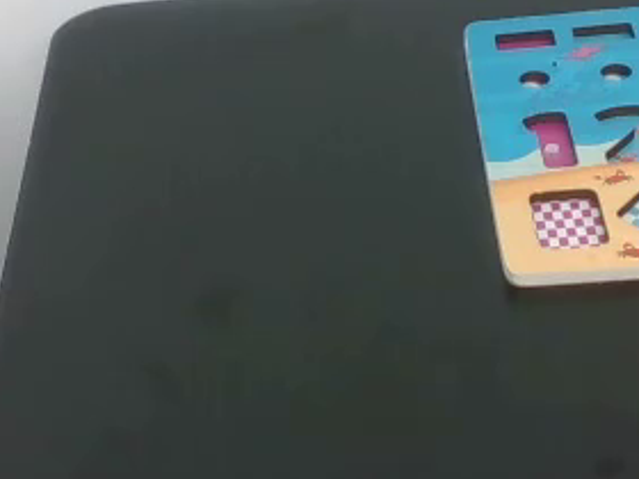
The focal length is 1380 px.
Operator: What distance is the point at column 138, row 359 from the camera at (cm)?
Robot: 45.2 centimetres
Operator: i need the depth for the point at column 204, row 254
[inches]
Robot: 19.6 inches
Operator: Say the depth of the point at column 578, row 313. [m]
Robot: 0.460 metres
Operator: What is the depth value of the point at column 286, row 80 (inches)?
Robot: 23.6 inches
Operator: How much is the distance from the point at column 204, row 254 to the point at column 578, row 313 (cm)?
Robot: 13.4 centimetres
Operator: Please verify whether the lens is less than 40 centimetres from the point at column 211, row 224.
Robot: Nope
